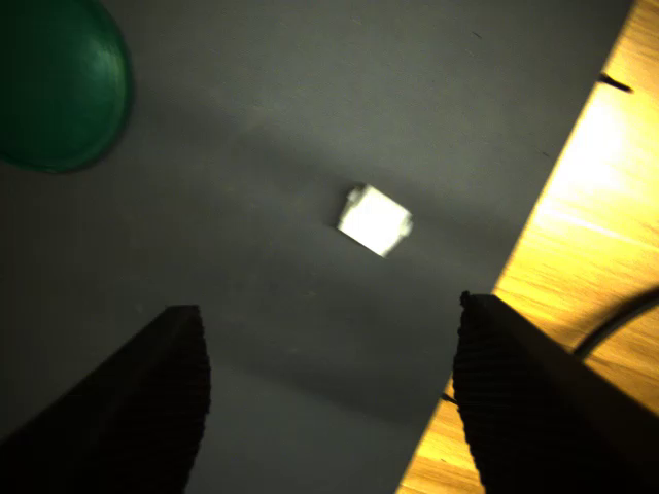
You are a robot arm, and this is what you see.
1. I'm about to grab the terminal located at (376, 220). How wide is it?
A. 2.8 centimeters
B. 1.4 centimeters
A.
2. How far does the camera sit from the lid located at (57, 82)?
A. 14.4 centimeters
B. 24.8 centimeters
B.
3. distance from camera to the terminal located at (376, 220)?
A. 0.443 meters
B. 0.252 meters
B.
